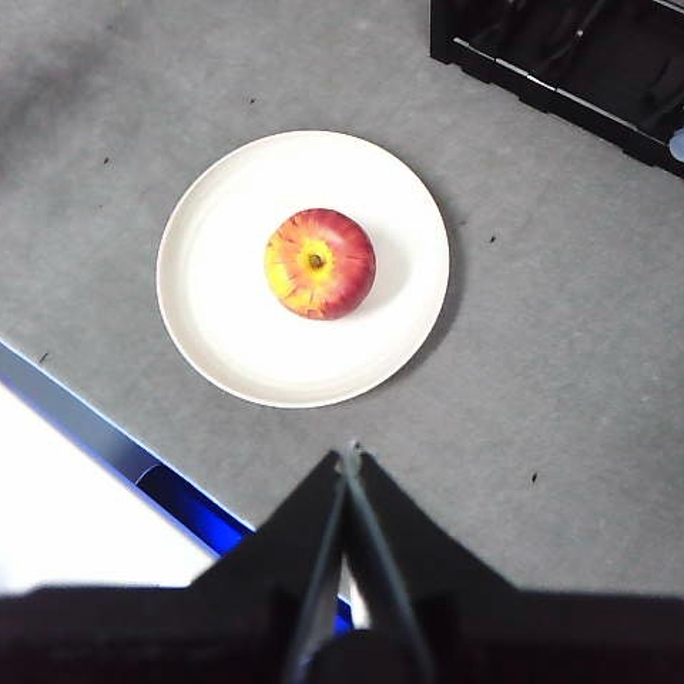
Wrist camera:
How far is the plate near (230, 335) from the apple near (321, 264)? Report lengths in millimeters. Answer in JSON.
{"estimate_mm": 89}
